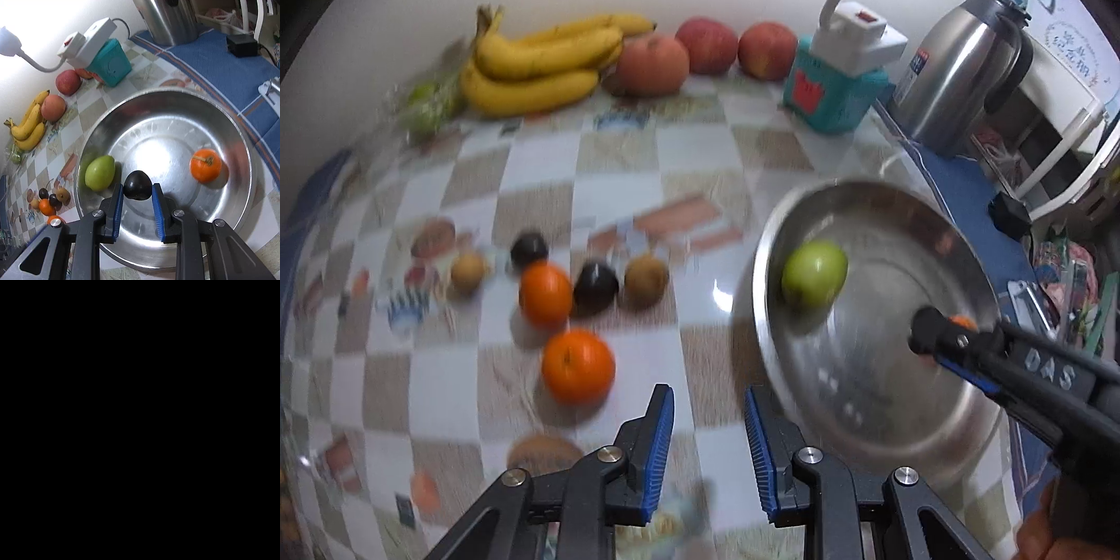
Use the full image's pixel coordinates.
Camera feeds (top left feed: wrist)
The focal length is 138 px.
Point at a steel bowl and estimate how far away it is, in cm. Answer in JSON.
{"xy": [247, 141], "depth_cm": 11.1}
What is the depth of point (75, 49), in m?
0.159
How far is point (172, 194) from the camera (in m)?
0.162
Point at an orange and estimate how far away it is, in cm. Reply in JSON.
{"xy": [205, 165], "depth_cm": 12.7}
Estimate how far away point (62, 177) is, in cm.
25.2
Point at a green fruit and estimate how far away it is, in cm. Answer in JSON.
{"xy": [99, 176], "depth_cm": 17.6}
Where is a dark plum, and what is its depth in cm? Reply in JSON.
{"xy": [137, 185], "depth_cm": 12.1}
